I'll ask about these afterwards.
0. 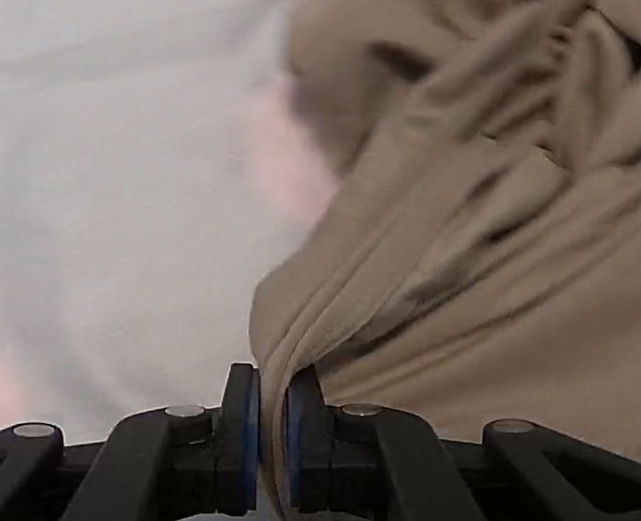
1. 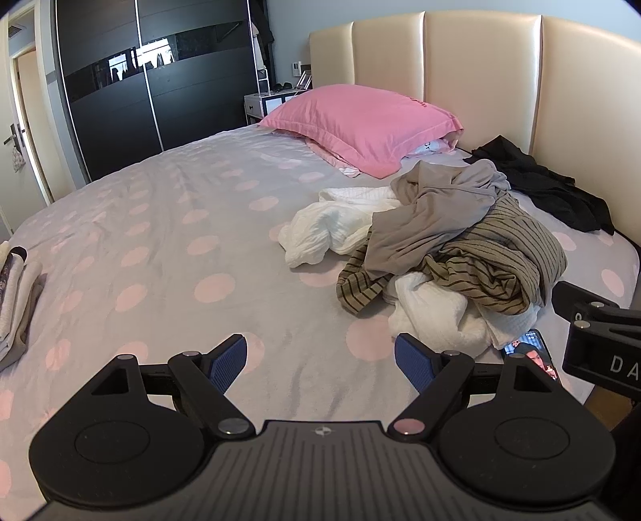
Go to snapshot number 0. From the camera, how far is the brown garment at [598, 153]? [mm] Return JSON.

{"result_mm": 181}

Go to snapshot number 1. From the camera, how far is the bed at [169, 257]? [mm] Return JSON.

{"result_mm": 551}

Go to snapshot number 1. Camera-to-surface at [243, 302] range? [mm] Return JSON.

{"result_mm": 437}

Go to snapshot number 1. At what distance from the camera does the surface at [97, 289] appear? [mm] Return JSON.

{"result_mm": 483}

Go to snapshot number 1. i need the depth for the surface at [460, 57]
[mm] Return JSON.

{"result_mm": 722}

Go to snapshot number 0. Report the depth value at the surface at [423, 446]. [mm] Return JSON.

{"result_mm": 93}

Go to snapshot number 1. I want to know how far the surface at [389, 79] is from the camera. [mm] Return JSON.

{"result_mm": 1036}

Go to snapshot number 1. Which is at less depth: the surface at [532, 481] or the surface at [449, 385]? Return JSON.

{"result": "surface at [532, 481]"}

